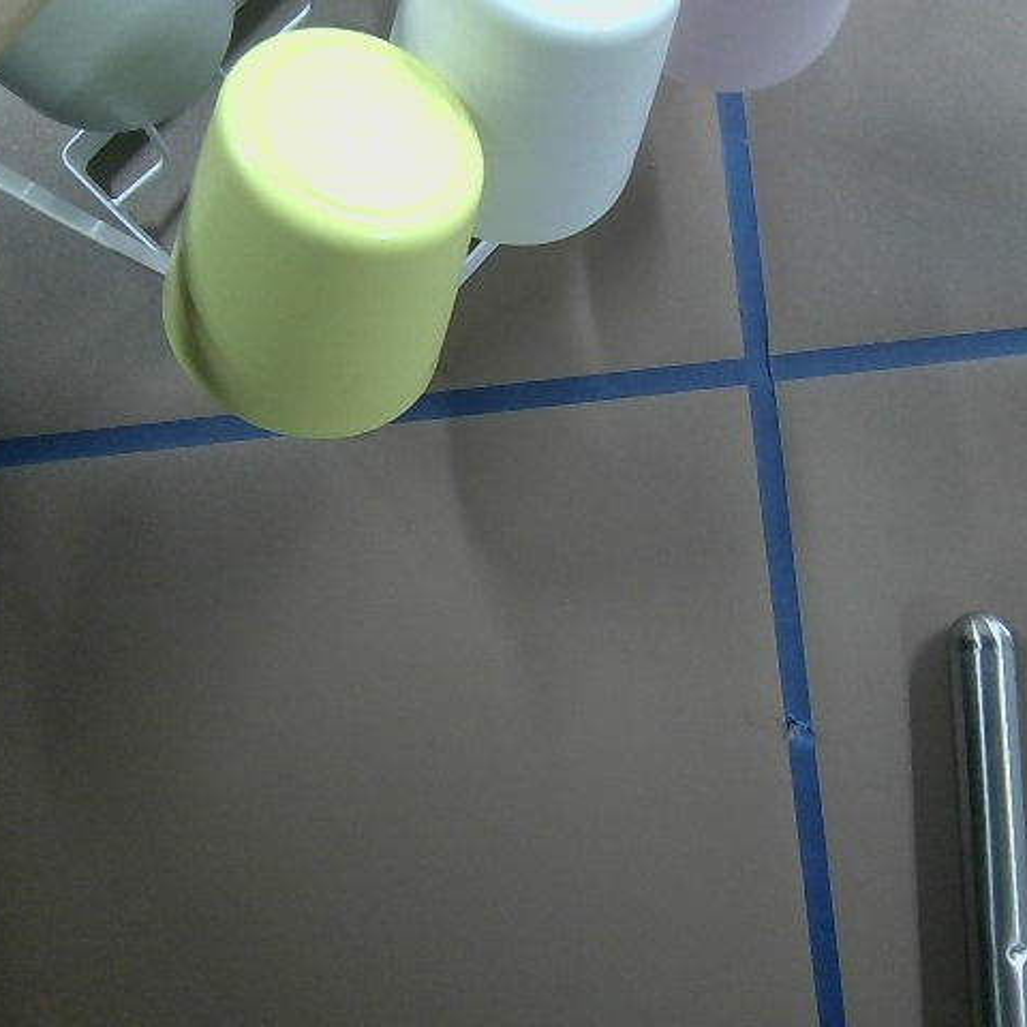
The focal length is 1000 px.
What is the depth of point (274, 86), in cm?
20.7
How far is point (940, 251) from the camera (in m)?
0.366
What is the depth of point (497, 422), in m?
0.362
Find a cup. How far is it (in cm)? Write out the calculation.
Location: (336, 182)
Edges: (188, 197), (459, 270)
Apparent span = √((459 − 188)² + (270 − 197)²) = 281 px
Actual span ≈ 6.2 cm
Distance from the camera = focal length × actual span ÷ apparent span = 1000 × 6.2 ÷ 281 = 22.1 cm
